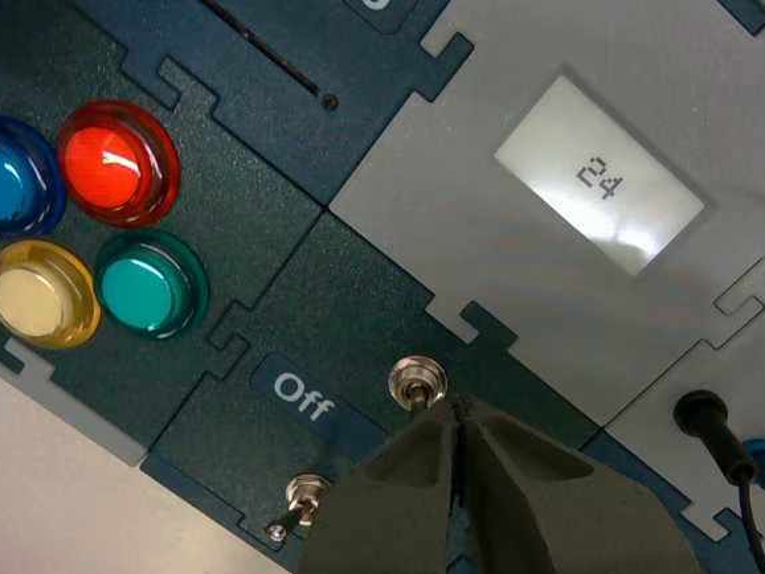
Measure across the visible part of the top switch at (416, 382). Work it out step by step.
Actual size ≈ 1.7 cm
Edges: (390, 391), (445, 373)
Apparent size = √((445 - 390)² + (391 - 373)²) = 58 px
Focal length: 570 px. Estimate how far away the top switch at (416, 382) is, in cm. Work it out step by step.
Distance from the camera = focal length · actual size / apparent size = 570 · 1.7 / 58 = 16.7 cm
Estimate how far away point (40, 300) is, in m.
0.157
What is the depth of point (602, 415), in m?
0.161
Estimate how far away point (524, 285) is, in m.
0.151
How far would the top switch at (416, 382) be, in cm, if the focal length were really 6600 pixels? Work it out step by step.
Distance from the camera = focal length · actual size / apparent size = 6600 · 1.7 / 58 = 193.4 cm
